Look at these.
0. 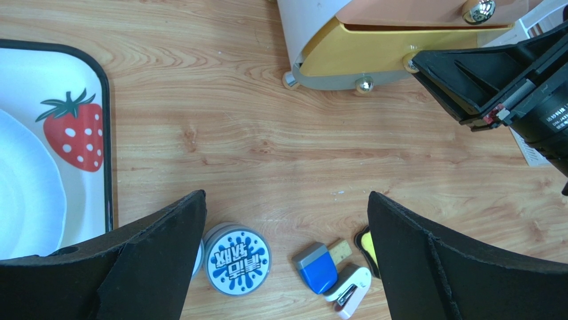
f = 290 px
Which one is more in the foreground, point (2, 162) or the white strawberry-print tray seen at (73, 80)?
point (2, 162)
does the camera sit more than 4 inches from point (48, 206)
yep
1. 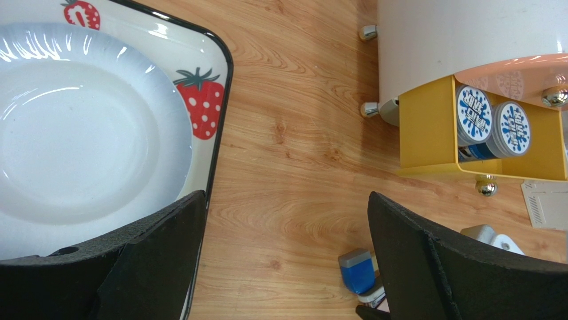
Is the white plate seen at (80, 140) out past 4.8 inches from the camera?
yep
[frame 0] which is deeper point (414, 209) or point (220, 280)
point (414, 209)
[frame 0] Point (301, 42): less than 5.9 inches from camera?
nope
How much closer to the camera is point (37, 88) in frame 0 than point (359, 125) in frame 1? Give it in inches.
6.3
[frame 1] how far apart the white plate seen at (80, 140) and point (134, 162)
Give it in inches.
2.0
